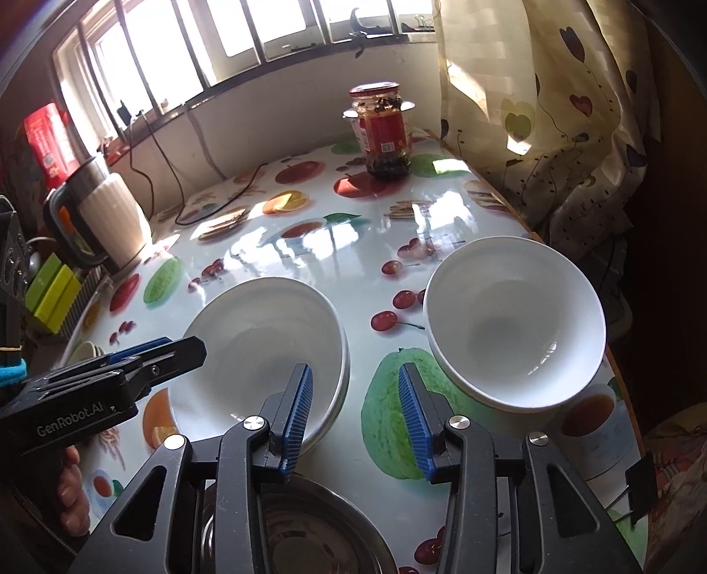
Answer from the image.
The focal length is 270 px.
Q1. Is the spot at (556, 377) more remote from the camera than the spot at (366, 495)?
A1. No

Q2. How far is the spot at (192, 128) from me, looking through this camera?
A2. Approx. 44.6 cm

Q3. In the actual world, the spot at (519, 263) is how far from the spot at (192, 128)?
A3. Approx. 66.7 cm

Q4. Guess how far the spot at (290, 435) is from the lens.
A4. Approx. 7.4 cm

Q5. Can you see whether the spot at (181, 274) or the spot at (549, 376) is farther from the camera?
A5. The spot at (181, 274)

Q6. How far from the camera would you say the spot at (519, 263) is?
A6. Approx. 15.0 cm

